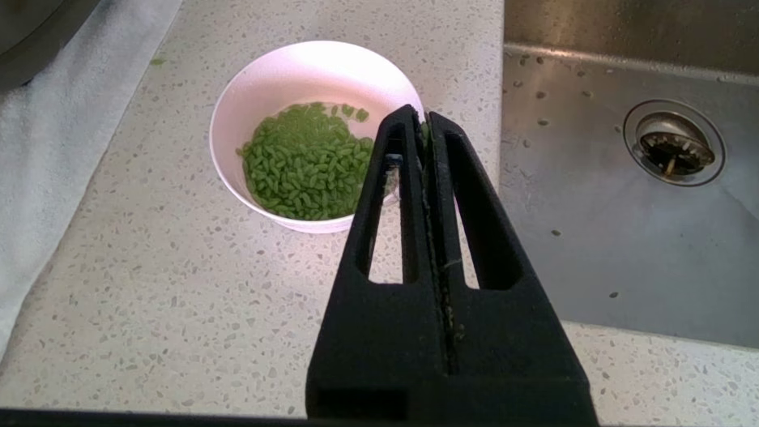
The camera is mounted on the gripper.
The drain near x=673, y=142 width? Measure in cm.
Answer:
10.5 centimeters
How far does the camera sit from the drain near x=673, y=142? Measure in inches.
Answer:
21.6 inches
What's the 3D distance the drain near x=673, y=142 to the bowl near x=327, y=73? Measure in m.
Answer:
0.421 meters
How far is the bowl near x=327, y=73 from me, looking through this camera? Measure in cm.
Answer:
31.1 centimeters
